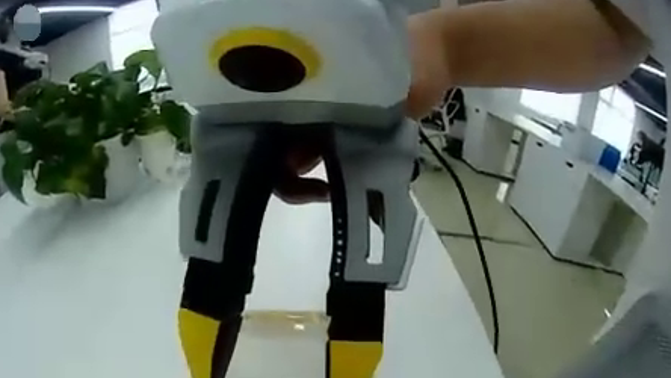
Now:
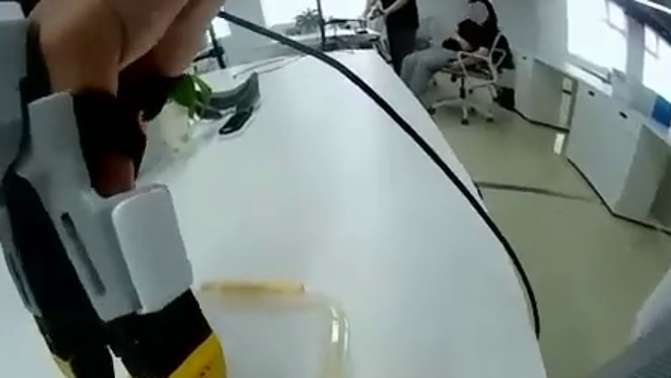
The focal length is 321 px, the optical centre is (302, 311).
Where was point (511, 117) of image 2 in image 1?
[459, 167]
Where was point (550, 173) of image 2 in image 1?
[494, 220]
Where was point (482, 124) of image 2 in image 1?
[430, 174]
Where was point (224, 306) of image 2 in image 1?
hidden
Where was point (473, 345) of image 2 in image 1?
[447, 364]
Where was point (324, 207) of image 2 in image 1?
[309, 248]
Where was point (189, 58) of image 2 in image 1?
moved
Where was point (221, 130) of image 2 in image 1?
hidden
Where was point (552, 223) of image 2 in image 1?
[494, 267]
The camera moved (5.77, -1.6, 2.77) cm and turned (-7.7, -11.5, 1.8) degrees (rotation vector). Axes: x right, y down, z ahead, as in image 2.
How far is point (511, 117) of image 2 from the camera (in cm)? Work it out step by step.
Same point in image 1: (459, 167)
Lens distortion: too large to triangulate
Depth by eye ≈ 229.9 cm
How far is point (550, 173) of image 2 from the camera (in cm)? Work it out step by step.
Same point in image 1: (494, 220)
Lens distortion: too large to triangulate
Depth by eye ≈ 164.5 cm
